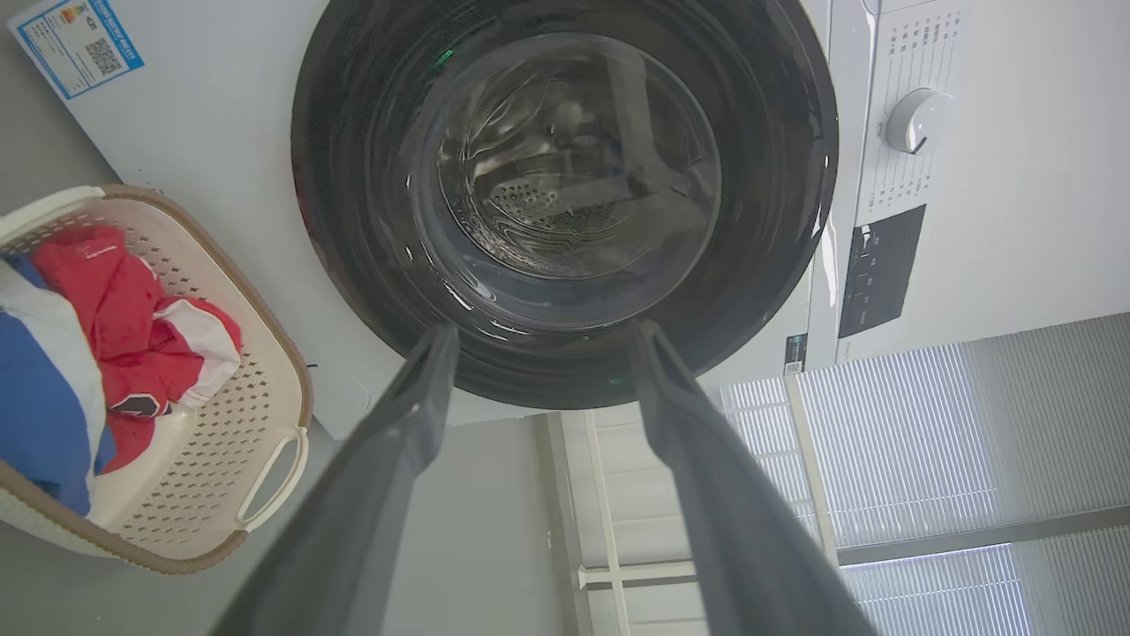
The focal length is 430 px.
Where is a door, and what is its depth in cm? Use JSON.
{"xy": [353, 221], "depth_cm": 42.2}
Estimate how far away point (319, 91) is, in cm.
35.4
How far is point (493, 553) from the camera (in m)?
1.22
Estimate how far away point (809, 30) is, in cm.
33.5
